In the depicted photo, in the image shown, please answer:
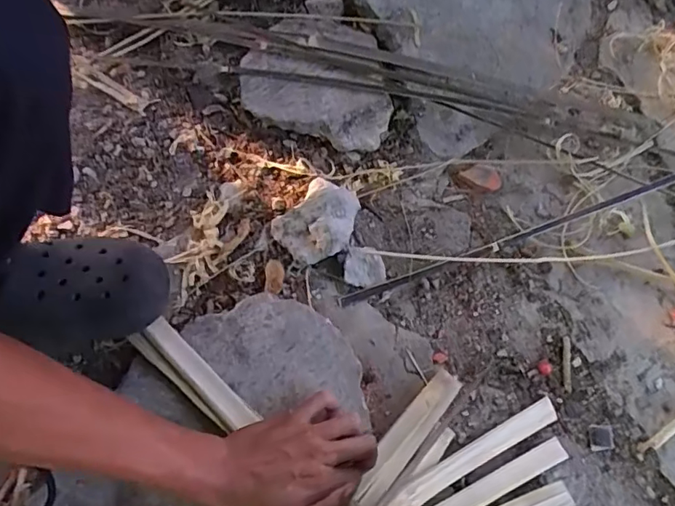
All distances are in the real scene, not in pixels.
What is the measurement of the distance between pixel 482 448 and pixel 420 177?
34.6 centimetres

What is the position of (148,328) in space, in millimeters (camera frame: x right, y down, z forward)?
(-207, 82, 583)

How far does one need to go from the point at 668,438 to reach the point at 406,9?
0.659m

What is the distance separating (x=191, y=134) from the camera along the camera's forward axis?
749 mm

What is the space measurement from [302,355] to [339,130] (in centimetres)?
30.8

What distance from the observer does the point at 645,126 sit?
730 millimetres

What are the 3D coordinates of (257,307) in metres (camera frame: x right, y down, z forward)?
(-0.092, 0.063, 0.610)

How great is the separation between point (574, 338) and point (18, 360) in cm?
58.7

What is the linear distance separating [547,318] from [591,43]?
0.453 metres

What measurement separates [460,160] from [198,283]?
0.383m

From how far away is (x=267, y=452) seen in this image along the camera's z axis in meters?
0.488

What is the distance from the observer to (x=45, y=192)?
50.5cm

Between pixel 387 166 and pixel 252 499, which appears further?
pixel 387 166

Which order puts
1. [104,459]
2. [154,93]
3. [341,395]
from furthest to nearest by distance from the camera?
[154,93], [341,395], [104,459]

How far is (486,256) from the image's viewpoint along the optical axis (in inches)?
26.15

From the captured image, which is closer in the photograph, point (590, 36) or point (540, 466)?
point (540, 466)

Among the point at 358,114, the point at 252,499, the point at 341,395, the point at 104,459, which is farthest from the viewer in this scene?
the point at 358,114

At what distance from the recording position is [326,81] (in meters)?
0.739

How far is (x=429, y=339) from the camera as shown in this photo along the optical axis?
2.114 ft

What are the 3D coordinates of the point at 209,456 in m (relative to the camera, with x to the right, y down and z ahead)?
(-0.111, 0.176, 0.463)

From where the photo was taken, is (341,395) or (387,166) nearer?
(341,395)

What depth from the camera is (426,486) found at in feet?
1.852

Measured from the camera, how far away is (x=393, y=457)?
22.62 inches
